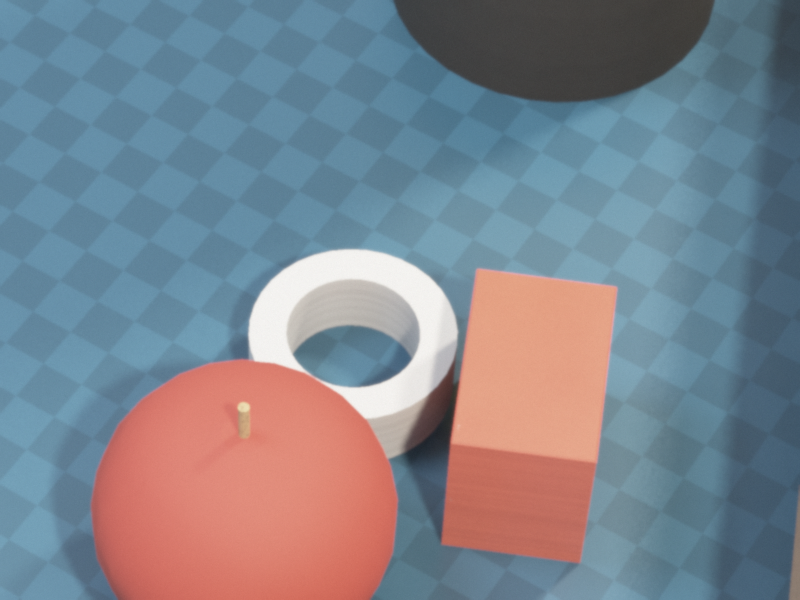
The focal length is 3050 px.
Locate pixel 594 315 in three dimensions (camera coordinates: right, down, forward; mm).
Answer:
(45, 4, 700)

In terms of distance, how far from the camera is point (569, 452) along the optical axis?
2.221ft

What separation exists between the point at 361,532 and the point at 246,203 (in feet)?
0.453

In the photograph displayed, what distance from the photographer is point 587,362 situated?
27.23 inches

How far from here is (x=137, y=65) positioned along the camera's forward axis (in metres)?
0.796

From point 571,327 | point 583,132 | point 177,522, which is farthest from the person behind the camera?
point 583,132

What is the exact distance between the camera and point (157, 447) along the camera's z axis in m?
0.656

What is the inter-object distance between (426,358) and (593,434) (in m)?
0.057

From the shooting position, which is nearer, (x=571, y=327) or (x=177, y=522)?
(x=177, y=522)

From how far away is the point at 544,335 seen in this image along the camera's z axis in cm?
69.6

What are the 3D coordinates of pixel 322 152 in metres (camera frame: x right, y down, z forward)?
(-0.020, -0.038, 0.781)

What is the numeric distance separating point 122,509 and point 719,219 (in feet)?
0.636

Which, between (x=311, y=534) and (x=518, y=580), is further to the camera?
(x=518, y=580)

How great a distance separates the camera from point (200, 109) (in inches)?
31.01

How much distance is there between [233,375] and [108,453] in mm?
32

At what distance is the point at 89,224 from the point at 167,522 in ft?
0.446

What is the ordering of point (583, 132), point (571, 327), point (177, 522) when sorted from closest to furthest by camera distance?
point (177, 522), point (571, 327), point (583, 132)

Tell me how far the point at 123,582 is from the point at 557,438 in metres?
0.101

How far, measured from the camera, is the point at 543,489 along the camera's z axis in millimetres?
687

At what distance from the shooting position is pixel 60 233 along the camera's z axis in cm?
76.2

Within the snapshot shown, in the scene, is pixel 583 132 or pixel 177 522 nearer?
pixel 177 522

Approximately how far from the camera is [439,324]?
726mm

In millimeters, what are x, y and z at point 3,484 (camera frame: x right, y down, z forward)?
(-93, 43, 718)
